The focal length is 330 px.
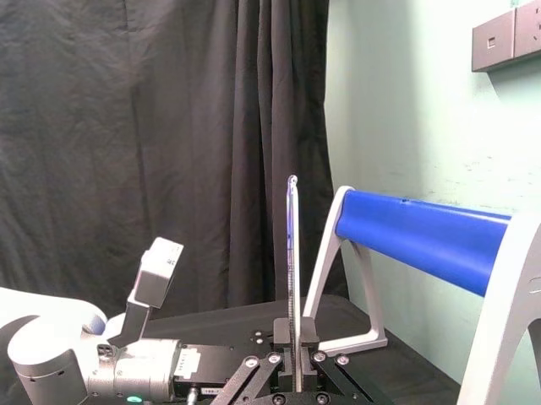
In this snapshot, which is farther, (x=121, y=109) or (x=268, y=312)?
(x=121, y=109)

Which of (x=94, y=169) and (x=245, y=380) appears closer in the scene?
(x=245, y=380)

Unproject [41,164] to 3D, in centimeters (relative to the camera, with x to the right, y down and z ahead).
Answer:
(-83.5, -15.5, 118.6)

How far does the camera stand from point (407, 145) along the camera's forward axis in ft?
2.965

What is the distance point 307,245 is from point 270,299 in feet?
0.763

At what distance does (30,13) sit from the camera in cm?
113.3

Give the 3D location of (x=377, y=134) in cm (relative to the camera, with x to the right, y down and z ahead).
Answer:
(31.9, -22.6, 102.2)

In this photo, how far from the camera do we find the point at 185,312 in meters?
1.202

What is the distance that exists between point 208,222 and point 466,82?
32.75 inches

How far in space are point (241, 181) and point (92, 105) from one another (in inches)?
24.15

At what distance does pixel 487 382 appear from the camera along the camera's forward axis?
0.245 m

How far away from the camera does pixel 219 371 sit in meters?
0.322

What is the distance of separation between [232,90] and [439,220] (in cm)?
88.3

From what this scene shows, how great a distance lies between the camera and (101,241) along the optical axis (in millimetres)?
1212

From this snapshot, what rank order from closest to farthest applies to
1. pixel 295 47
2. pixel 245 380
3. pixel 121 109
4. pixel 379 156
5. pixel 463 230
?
pixel 245 380 → pixel 463 230 → pixel 295 47 → pixel 379 156 → pixel 121 109

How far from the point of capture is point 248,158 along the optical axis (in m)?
1.016

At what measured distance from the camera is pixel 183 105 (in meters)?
1.130

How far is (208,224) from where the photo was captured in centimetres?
113.8

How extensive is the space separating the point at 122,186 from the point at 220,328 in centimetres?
76.4

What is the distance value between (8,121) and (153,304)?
4.277 feet

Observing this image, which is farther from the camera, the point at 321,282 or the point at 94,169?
the point at 94,169

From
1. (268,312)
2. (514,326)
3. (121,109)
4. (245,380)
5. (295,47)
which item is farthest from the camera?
(121,109)

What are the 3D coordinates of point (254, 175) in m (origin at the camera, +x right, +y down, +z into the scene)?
(-0.061, -0.101, 1.026)
